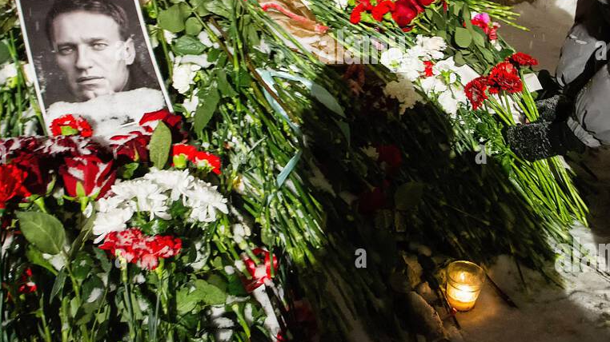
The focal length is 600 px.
the black glove at pixel (x=542, y=139) depth value (cm) ... 129.5
distance camera to the spot at (x=54, y=162) (cm) ... 101.8
the spot at (x=325, y=314) depth estimate (cm) ... 102.6
the spot at (x=289, y=265) depth (cm) ... 107.1
d(the spot at (x=54, y=162), the black glove at pixel (x=542, y=139)) (cm) ... 95.7
the spot at (x=165, y=336) depth value (cm) ... 93.8
the spot at (x=165, y=336) distance from the spot at (x=325, y=314) (cm) ... 26.1
